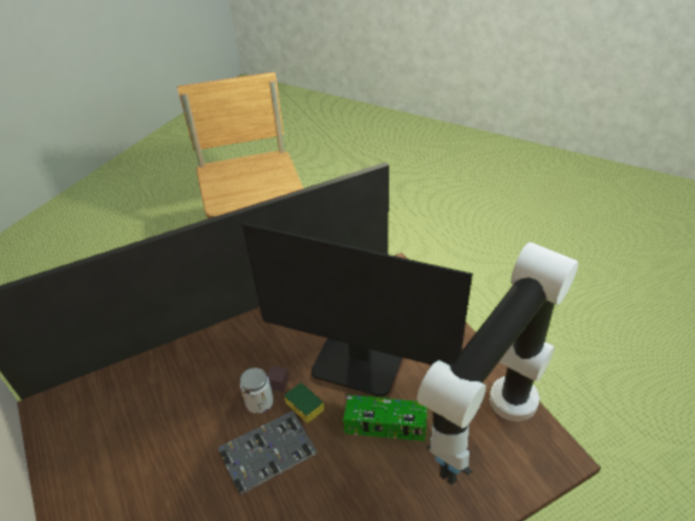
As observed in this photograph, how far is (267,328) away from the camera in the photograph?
5.532 ft

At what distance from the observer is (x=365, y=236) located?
193.8cm

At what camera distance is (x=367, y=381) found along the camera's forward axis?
59.80 inches

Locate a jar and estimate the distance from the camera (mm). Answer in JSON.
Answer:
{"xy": [256, 391], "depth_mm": 1412}

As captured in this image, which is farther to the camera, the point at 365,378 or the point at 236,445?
the point at 365,378

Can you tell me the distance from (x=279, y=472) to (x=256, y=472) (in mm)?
52

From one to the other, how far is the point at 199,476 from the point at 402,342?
0.568m

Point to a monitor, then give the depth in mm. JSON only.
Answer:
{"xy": [358, 305], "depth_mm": 1415}

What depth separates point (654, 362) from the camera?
7.879 ft

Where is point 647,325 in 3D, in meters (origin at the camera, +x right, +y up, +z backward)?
(1.356, -0.296, -2.556)

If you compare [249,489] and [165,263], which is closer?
[249,489]

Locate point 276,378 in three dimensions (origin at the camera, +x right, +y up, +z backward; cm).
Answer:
(-18.0, -30.3, -150.0)

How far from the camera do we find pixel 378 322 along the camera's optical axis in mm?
1429

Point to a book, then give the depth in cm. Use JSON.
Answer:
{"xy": [266, 452], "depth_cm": 137.9}

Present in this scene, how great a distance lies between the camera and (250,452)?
1.381 meters

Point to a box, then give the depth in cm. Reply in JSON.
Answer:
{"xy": [385, 418], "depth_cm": 136.9}

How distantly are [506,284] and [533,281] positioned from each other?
1750 millimetres

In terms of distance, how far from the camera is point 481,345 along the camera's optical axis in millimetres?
1082

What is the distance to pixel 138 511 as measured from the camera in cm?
130.1

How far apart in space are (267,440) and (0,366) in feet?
2.460

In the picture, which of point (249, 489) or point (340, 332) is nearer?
point (249, 489)
